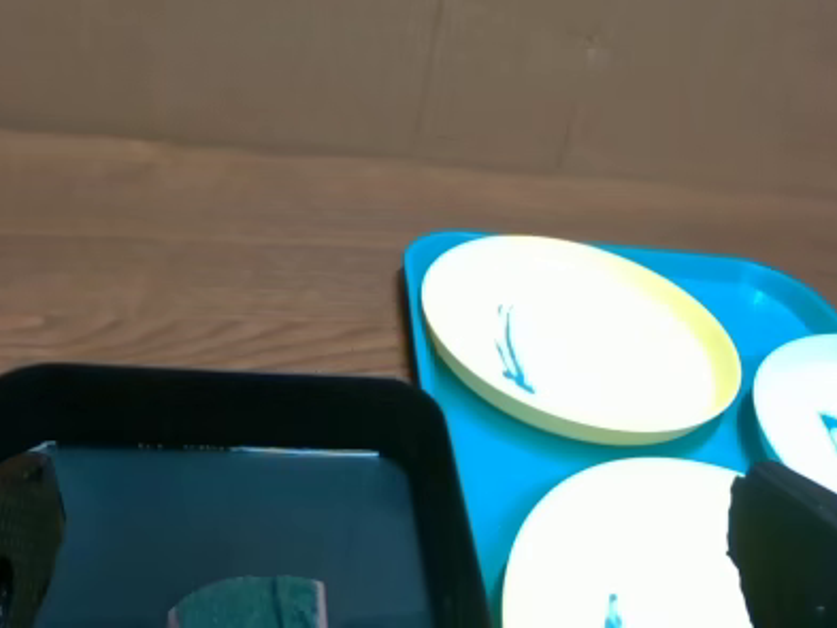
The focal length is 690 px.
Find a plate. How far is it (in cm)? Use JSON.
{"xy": [578, 341], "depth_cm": 42.0}
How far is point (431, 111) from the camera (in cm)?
61.7
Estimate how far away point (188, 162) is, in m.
0.56
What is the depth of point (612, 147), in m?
0.67
